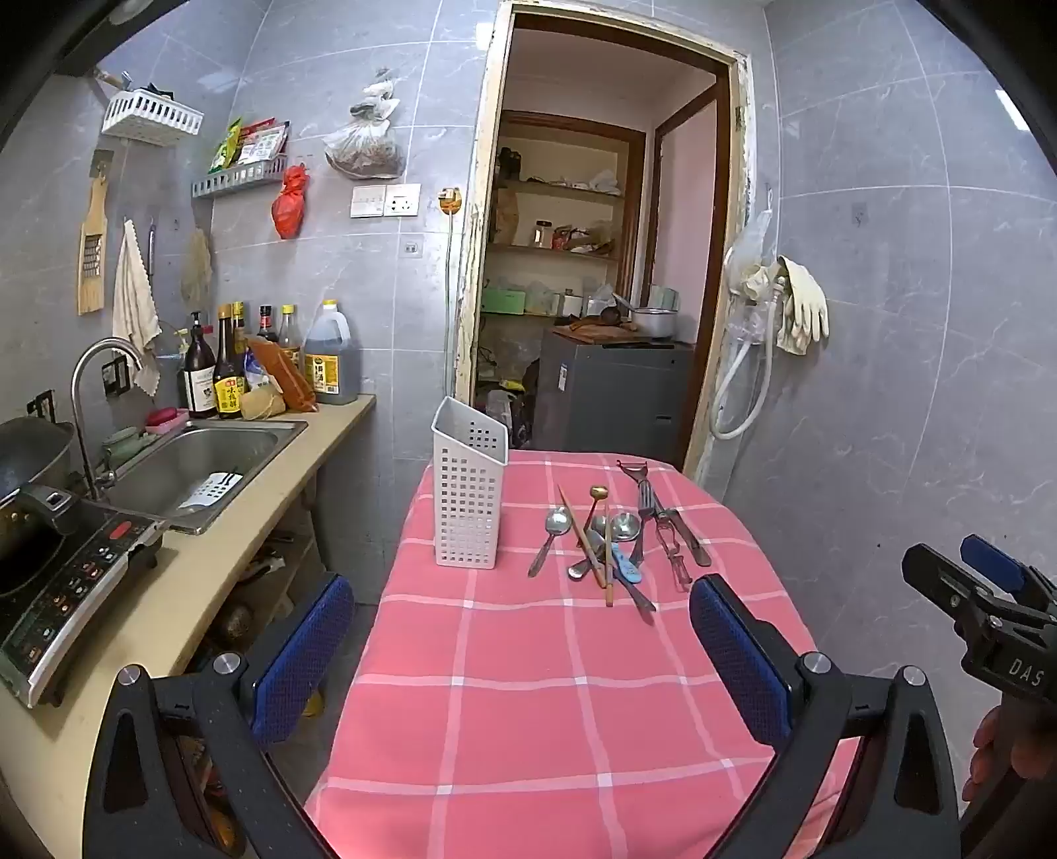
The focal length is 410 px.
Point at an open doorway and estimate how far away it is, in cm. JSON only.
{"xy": [595, 263], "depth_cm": 215.0}
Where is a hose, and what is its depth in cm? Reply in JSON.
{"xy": [768, 368], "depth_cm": 89.8}
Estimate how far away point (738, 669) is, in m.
0.075
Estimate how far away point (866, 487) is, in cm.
62.4
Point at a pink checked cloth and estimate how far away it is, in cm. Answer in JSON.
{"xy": [528, 694], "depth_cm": 29.2}
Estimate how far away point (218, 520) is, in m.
0.441
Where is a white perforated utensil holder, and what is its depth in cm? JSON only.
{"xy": [468, 491], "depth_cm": 41.5}
